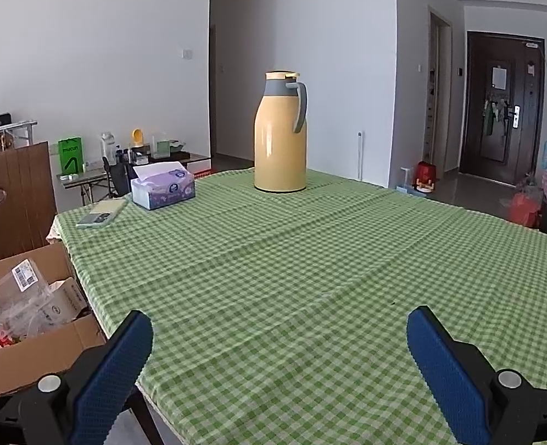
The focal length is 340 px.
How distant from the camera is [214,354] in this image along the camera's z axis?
0.335 metres

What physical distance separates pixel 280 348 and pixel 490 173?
4991mm

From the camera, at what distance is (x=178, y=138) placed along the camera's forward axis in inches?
117.15

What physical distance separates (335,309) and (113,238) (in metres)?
0.442

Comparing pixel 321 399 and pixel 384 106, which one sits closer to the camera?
pixel 321 399

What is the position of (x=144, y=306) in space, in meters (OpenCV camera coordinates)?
(-0.169, 0.110, 0.412)

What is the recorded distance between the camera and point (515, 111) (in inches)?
142.13

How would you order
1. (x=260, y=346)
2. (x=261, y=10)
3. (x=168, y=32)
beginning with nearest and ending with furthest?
(x=260, y=346) → (x=168, y=32) → (x=261, y=10)

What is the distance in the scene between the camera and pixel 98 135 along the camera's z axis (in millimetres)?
2437

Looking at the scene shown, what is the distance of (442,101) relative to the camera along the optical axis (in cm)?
372.6

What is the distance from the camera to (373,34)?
106.93 inches

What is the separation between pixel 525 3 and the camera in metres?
2.783

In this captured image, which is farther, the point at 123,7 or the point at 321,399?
the point at 123,7

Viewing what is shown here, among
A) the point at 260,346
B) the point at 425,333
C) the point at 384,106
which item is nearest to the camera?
the point at 425,333

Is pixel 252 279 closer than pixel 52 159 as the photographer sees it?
Yes

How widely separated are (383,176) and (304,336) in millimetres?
2977

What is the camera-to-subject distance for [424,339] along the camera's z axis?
9.7 centimetres

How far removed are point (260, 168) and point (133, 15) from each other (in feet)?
7.927

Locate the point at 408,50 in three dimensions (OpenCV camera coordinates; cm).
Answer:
(129.1, -164.5, 277.1)

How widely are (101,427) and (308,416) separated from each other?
236 millimetres

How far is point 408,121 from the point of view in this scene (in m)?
3.068

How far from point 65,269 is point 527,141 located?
5069 millimetres

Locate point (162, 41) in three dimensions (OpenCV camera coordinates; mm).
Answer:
(-987, -1581, 2560)
